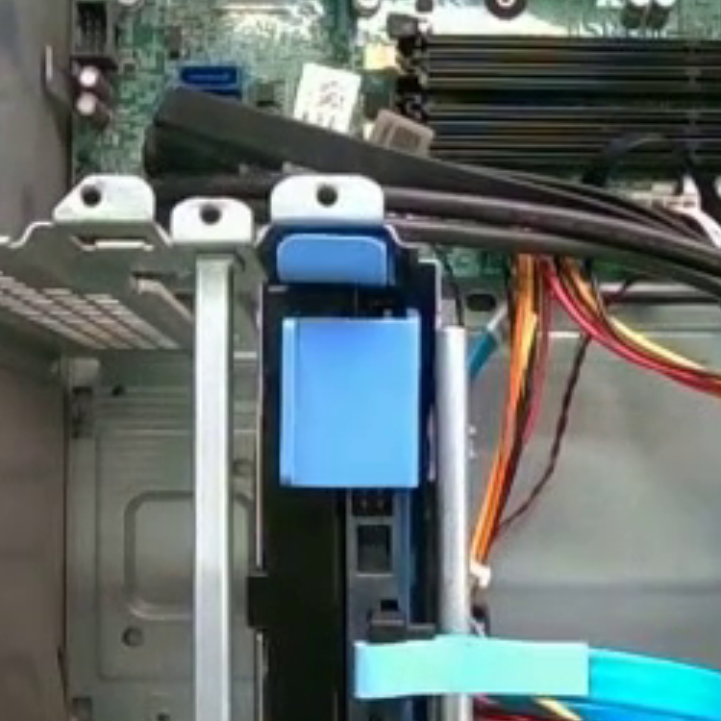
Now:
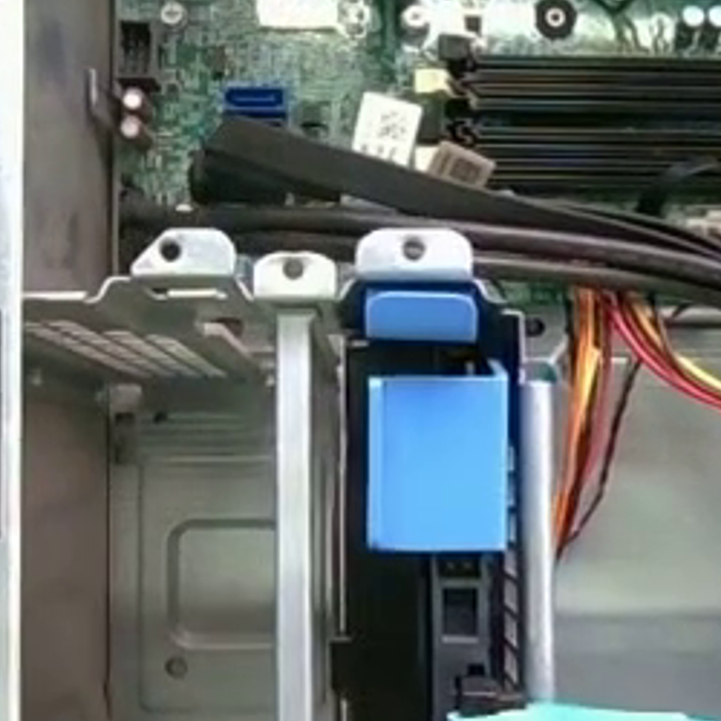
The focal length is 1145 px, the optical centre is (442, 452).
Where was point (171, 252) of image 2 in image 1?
[92, 198]
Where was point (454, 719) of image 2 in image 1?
[361, 646]
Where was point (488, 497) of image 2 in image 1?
[400, 435]
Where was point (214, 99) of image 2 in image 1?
[170, 78]
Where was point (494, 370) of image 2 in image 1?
[409, 314]
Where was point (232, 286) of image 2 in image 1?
[153, 233]
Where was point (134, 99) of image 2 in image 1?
[90, 77]
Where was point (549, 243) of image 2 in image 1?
[485, 209]
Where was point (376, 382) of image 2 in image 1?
[290, 323]
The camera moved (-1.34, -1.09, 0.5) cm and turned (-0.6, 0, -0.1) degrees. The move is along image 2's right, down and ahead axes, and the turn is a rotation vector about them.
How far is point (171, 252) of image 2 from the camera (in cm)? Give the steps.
In image 1: (92, 198)
Lens distortion: small
With the camera's turn undone = (92, 198) rotated by (0.6, 0, 0.1) degrees = (92, 185)
Disparity in x = 92 - 171 = -79 px
Pixels from centre = 92 - 442 = -350 px
Depth = (focal length * move right - pixels from centre * move ahead) / disparity = (1145 * (-1.34) - (-350) * 0.5) / (-79) = (-1534.3 - (-175)) / (-79) = -1359.3 / (-79) = 17.2 cm
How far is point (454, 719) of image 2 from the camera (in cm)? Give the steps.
In image 1: (361, 646)
Lens distortion: small
With the camera's turn undone = (361, 646) rotated by (0.6, 0, 0.1) degrees = (361, 634)
Disparity in x = 361 - 454 = -93 px
Pixels from centre = 361 - 442 = -81 px
Depth = (focal length * move right - pixels from centre * move ahead) / disparity = (1145 * (-1.34) - (-81) * 0.5) / (-93) = (-1534.3 - (-40.5)) / (-93) = -1493.8 / (-93) = 16.1 cm
